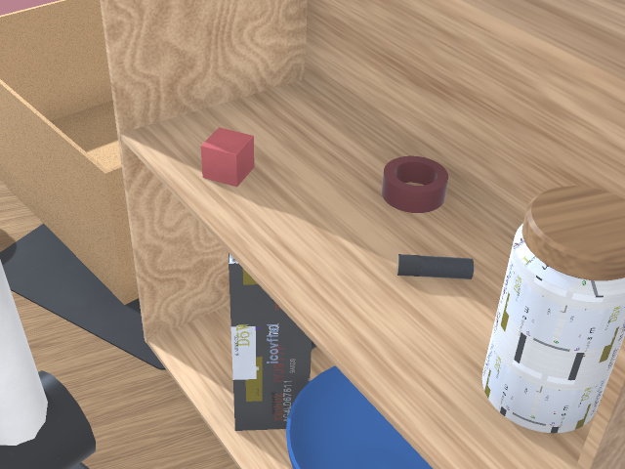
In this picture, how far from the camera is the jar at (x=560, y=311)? 395 millimetres
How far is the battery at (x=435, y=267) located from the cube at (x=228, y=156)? 180 millimetres
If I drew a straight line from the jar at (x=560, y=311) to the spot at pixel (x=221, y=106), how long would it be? 417 millimetres
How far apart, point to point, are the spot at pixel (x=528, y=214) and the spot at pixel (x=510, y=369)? 89 millimetres
